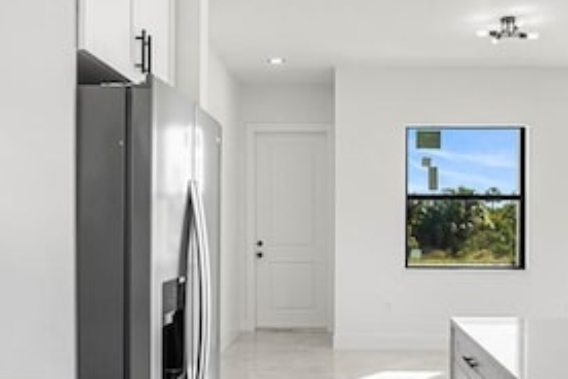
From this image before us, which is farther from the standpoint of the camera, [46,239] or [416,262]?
[416,262]

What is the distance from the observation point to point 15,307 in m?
1.97

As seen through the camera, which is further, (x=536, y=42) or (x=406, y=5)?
(x=536, y=42)

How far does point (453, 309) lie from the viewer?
719cm

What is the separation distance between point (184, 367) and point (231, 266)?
215 inches

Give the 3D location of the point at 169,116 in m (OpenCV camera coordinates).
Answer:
(-0.31, -0.20, 2.12)

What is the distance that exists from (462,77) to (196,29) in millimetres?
4732

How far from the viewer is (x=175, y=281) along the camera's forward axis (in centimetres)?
217

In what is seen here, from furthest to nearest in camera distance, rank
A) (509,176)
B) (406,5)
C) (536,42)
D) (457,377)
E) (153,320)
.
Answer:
(509,176) > (536,42) > (406,5) > (457,377) > (153,320)

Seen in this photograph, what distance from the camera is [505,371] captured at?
2.16 meters

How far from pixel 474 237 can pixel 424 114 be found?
50.7 inches

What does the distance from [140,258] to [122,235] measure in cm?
7

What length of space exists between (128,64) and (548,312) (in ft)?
19.0

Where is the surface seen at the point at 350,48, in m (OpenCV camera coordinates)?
(0.57, -1.19, 6.50)

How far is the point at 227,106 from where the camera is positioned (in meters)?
7.43

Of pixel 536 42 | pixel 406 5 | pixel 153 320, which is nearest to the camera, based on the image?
pixel 153 320

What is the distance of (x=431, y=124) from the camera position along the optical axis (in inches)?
285

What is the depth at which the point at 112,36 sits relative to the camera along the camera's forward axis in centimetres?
221

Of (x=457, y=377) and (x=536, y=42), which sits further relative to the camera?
(x=536, y=42)

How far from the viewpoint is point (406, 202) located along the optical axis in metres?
7.27

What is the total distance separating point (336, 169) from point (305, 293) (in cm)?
162

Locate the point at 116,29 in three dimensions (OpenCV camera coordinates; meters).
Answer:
(-0.48, -0.46, 2.25)

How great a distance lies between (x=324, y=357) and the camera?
672 cm
